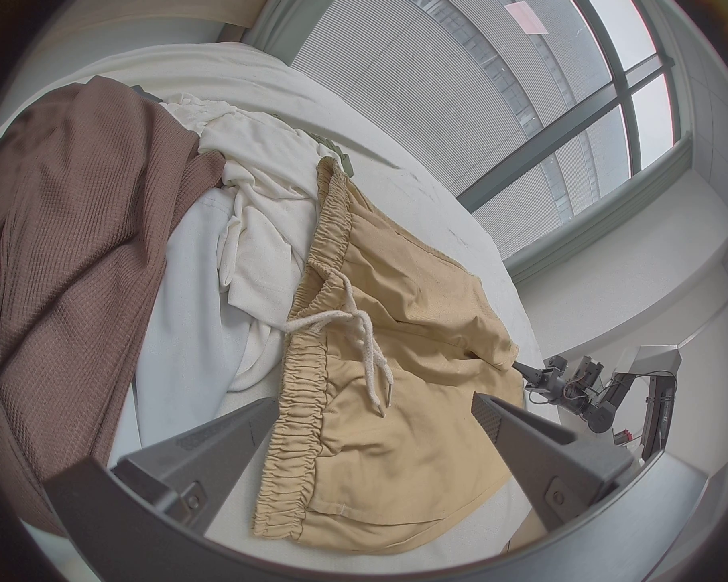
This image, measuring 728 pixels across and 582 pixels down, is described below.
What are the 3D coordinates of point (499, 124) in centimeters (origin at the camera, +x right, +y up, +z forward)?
(79.2, 99.6, 88.9)

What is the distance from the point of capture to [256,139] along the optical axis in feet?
0.528

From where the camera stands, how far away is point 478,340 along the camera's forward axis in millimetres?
260

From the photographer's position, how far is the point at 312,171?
0.192m

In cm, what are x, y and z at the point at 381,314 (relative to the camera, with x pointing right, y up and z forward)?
(1.5, -2.1, 18.4)

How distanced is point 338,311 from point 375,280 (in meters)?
0.049

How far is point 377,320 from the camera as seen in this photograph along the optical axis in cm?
18.6

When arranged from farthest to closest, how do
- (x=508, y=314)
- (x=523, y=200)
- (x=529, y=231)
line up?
(x=529, y=231) → (x=523, y=200) → (x=508, y=314)

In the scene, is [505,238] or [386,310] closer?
[386,310]

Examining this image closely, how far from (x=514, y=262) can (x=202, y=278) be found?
1.941m

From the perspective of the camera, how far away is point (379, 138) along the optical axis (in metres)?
0.641

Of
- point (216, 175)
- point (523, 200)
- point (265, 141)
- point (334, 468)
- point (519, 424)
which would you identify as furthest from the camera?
point (523, 200)

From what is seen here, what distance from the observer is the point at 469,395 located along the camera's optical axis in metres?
0.253

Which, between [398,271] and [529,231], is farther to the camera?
[529,231]

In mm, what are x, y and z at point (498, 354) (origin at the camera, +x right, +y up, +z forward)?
(214, -101, 285)

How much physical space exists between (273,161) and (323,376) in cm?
18.3

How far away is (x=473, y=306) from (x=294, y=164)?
1.215 feet

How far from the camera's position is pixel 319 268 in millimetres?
146

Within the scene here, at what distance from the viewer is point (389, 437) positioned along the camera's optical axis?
146 millimetres

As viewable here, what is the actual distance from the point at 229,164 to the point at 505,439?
0.237 meters

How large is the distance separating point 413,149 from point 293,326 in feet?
4.296

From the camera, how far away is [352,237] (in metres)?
0.174

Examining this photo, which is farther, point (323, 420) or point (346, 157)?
point (346, 157)
